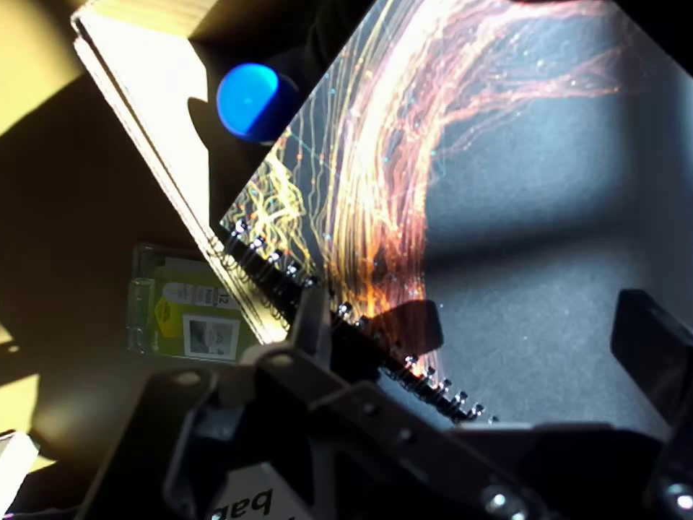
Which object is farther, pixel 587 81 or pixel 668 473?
pixel 587 81

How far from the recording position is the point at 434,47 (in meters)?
0.197

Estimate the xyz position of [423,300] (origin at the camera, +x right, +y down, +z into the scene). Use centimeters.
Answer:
(3.2, 1.6, 21.5)

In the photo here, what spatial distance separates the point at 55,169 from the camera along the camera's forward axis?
1.602ft

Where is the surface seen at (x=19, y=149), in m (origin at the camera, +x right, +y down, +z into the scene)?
(-0.291, -0.098, 0.492)

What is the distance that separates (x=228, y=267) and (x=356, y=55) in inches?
3.93

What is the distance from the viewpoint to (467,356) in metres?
0.217

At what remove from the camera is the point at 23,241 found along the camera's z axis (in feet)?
1.652

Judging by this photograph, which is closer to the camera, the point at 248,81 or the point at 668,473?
the point at 668,473

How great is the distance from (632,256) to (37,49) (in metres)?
0.506

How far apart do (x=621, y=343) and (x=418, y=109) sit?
11.0 centimetres

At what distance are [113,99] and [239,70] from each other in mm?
51

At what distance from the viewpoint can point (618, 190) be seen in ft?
0.660

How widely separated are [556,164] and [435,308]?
7.4cm

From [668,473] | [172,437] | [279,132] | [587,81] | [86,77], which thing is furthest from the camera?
[86,77]

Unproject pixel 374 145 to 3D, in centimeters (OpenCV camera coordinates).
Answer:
(1.1, -4.4, 20.4)

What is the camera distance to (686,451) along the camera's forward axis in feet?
0.254

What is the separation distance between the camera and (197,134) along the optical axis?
0.812 ft

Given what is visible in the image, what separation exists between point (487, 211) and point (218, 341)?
33.6 cm

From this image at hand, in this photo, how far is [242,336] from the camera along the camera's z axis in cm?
48.1

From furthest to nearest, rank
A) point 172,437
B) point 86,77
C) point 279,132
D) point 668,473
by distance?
point 86,77, point 279,132, point 172,437, point 668,473

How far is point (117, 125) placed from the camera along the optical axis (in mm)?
476

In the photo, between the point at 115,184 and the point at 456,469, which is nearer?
the point at 456,469
